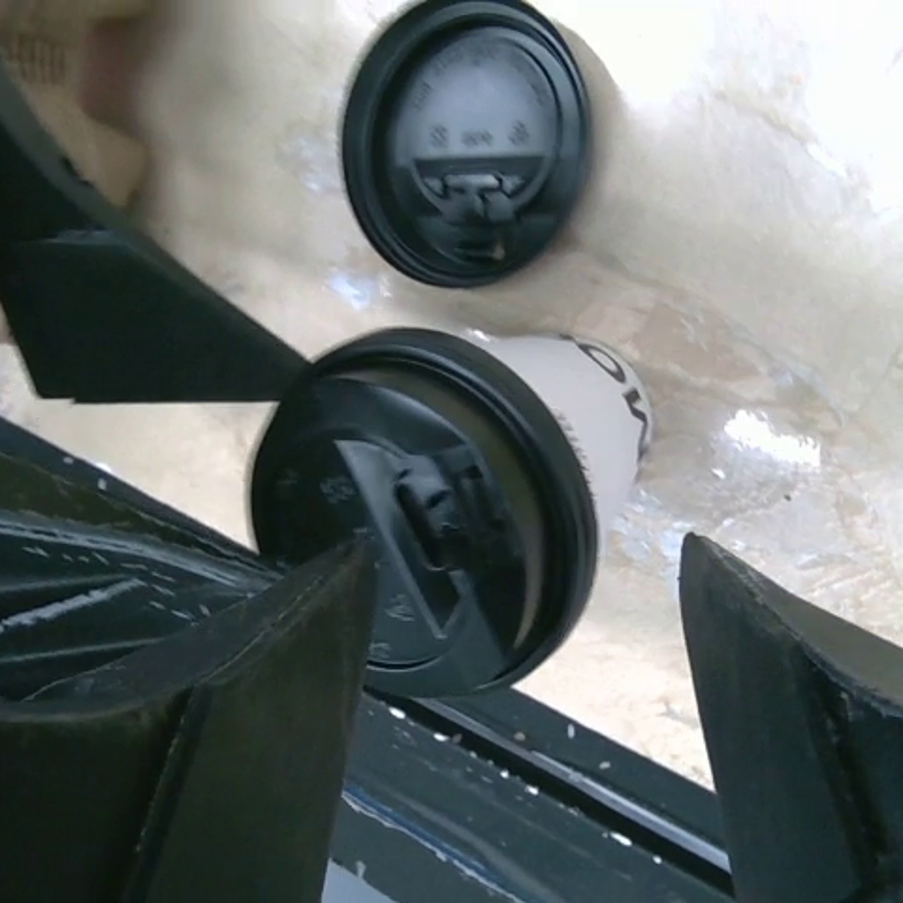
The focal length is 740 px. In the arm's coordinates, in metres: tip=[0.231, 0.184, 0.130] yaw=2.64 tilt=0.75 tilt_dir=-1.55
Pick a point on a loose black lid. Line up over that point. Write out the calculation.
Loose black lid: pixel (465, 138)
Spot straight below the gripper: (551, 532)
Error right in the image ≈ -0.073 m
Error up in the image ≈ 0.100 m
Image right, in the arm's axes = (cos(yaw), sin(yaw)) = (cos(2.64), sin(2.64)) = (-0.877, 0.481)
Image up, in the arm's axes = (-sin(yaw), cos(yaw)) = (-0.481, -0.877)
Move = error right × image right + error up × image up = -0.073 × (-0.877, 0.481) + 0.100 × (-0.481, -0.877) = (0.016, -0.123) m
Goal = tip + move = (0.231, 0.184) + (0.016, -0.123) = (0.247, 0.061) m
Distance to move = √(0.016² + (-0.123)²) = 0.124 m
Lined up already (within 0.02 m)? 0.124 ≥ 0.02, so no
